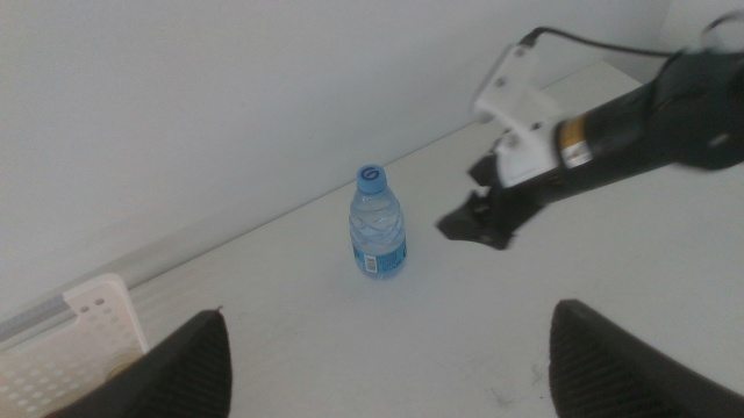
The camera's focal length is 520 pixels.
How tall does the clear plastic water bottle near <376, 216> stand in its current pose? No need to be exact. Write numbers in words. One hundred sixty-seven millimetres
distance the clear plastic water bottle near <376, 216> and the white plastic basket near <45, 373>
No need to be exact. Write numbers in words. Three hundred seventy-eight millimetres
